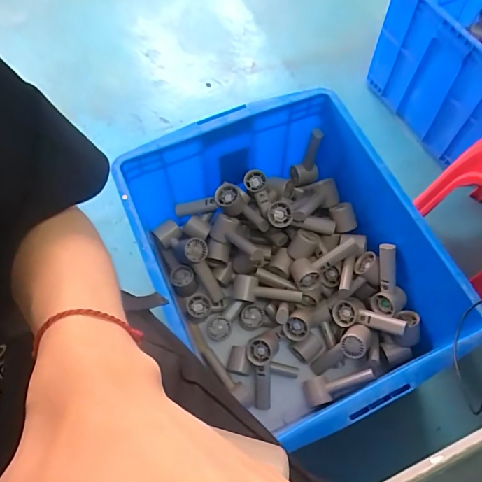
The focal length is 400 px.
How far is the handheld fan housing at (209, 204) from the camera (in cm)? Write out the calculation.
Endpoints: (177, 204), (248, 203)
Actual span ≈ 16.5 cm
Span in the image = √((248 − 177)² + (204 − 203)²) = 71 px
Depth = focal length × actual span ÷ span in the image = 400 × 16.5 ÷ 71 = 93.0 cm
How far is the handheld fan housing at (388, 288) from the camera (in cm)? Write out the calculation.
Endpoints: (394, 244), (382, 314)
Actual span ≈ 14.8 cm
Span in the image = √((394 − 382)² + (314 − 244)²) = 71 px
Depth = focal length × actual span ÷ span in the image = 400 × 14.8 ÷ 71 = 83.4 cm
